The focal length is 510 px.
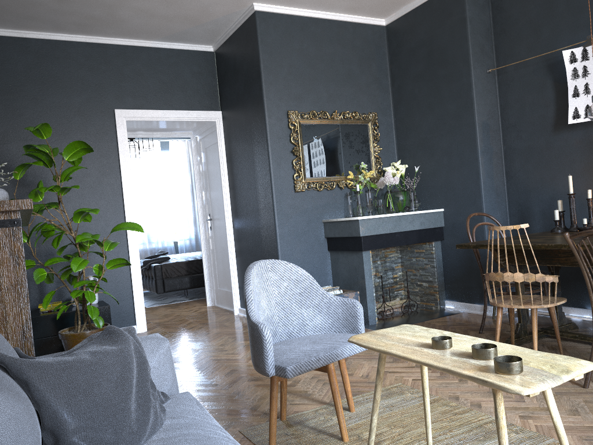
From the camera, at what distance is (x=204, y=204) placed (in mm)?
6533

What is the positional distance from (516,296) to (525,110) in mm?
1892

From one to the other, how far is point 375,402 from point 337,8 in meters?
4.21

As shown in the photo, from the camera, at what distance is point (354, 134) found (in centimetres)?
518

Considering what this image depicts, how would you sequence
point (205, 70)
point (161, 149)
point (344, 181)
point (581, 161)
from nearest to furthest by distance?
point (581, 161), point (344, 181), point (205, 70), point (161, 149)

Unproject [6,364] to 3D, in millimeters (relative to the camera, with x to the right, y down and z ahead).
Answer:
(-669, 309, 1185)

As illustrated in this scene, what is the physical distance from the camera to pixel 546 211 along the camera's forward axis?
4298mm

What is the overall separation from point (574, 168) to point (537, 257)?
1.21m

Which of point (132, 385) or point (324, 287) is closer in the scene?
point (132, 385)

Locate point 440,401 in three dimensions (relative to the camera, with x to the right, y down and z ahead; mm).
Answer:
(739, 871, 2625)

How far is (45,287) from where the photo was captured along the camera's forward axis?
4.87 metres

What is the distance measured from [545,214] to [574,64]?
3.96 ft

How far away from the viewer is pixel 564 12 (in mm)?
4009

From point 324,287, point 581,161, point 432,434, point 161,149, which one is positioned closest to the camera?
point 432,434

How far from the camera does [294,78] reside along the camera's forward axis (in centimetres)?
489

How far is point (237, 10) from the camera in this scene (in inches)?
189

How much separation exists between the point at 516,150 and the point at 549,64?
738 millimetres

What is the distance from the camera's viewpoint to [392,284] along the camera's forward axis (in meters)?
5.33

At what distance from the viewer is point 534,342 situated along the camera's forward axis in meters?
2.96

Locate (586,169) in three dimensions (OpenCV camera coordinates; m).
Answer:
(2.24, -0.47, 3.97)

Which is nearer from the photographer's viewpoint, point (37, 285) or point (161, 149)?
point (37, 285)

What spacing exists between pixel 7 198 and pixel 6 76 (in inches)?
86.1

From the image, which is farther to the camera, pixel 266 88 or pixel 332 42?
pixel 332 42
